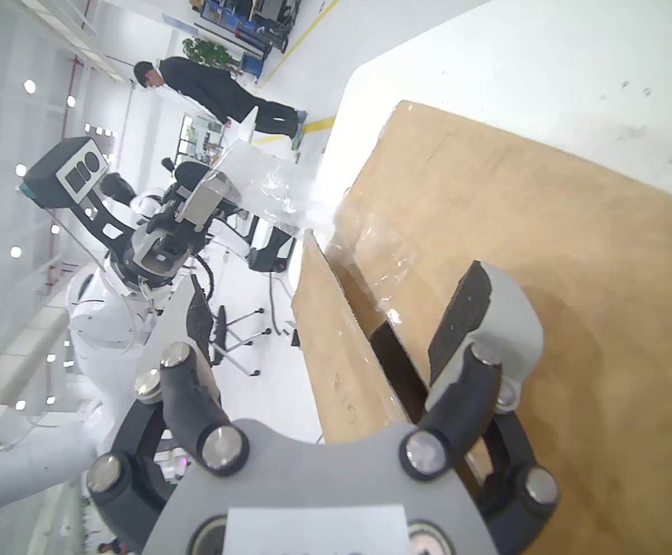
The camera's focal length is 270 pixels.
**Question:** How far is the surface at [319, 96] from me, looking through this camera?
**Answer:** I'd estimate 250.7 cm.

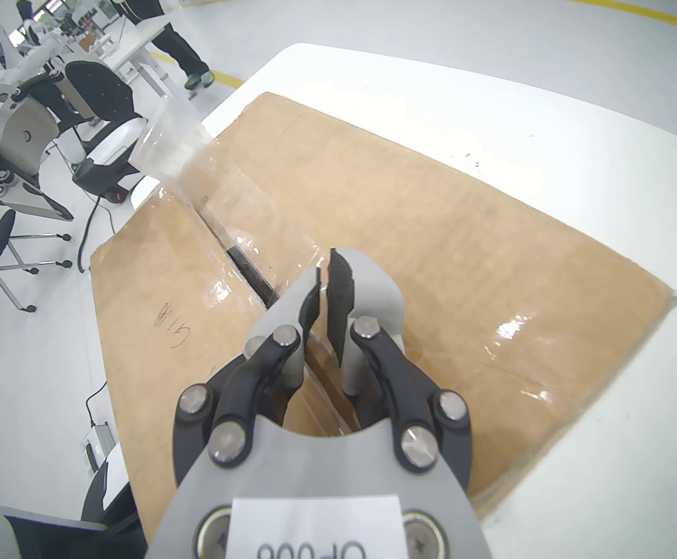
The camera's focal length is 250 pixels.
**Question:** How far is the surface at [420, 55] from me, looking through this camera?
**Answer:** I'd estimate 138.8 cm.

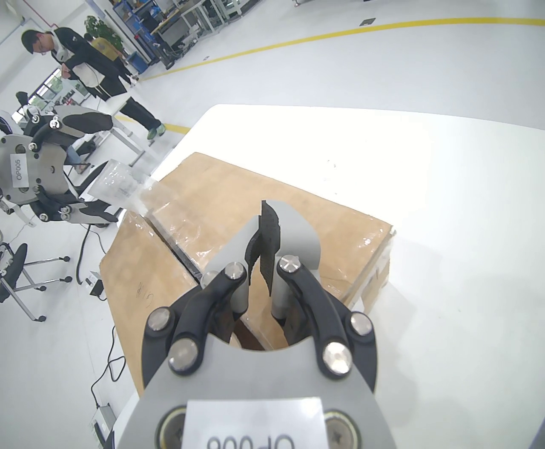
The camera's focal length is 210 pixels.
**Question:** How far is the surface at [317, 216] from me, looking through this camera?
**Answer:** I'd estimate 17.1 cm.

